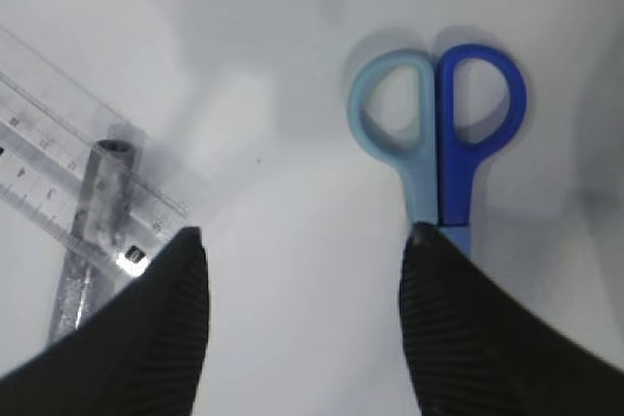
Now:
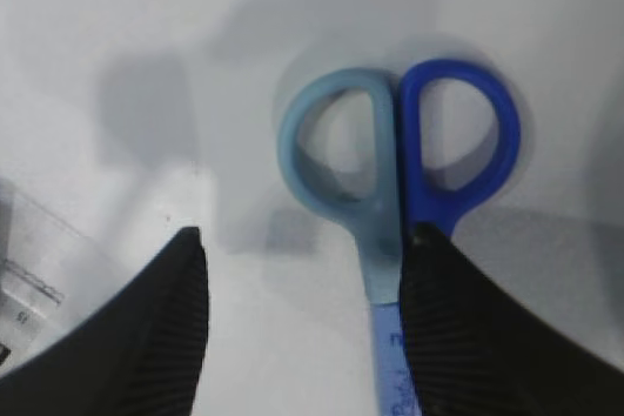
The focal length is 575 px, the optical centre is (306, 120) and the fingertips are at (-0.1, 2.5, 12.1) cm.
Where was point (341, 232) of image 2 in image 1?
[390, 173]
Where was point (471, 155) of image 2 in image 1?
[489, 117]
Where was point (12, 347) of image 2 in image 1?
[146, 251]
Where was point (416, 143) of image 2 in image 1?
[450, 109]
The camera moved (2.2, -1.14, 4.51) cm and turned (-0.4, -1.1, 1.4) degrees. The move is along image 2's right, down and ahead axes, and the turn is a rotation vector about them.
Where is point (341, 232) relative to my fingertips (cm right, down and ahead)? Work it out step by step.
Match in image 1: (390, 173)
Lens distortion: small
With the camera's turn undone = (390, 173) rotated by (0.4, 1.1, -1.4) degrees = (402, 167)
Disparity in y = 167 - 232 = -65 px
Pixels from centre = 167 - 120 = 47 px
Depth = (focal length · move down - pixels from centre · move ahead) / disparity = (575 · (-1.14) - 47 · 4.51) / (-65) = (-655.5 - 211.97) / (-65) = -867.47 / (-65) = 13.3 cm
Right of the camera = (x - centre x) · depth / focal length = (341 - 306) · 13.3 / 575 = 0.8 cm
Down from the camera = (y - centre y) · depth / focal length = (232 - 120) · 13.3 / 575 = 2.6 cm
From the fingertips = (right, down, depth) - fingertips = (0.8, 2.6, 13.3) - (-0.1, 2.5, 12.1) = (0.9, 0.1, 1.2) cm
Would the fingertips close on that exact spot? maybe
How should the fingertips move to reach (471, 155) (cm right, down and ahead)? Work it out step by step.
Match in image 1: (489, 117)
Lens distortion: small
With the camera's turn undone = (489, 117) rotated by (0.4, 1.1, -1.4) degrees = (501, 108)
Disparity in y = 108 - 155 = -47 px
Pixels from centre = 108 - 120 = -12 px
Depth = (focal length · move down - pixels from centre · move ahead) / disparity = (575 · (-1.14) - (-12) · 4.51) / (-47) = (-655.5 - (-54.12)) / (-47) = -601.38 / (-47) = 12.8 cm
Right of the camera = (x - centre x) · depth / focal length = (471 - 306) · 12.8 / 575 = 3.7 cm
Down from the camera = (y - centre y) · depth / focal length = (155 - 120) · 12.8 / 575 = 0.8 cm
From the fingertips = (right, down, depth) - fingertips = (3.7, 0.8, 12.8) - (-0.1, 2.5, 12.1) = (3.8, -1.7, 0.7) cm
Would the fingertips close on that exact spot? maybe
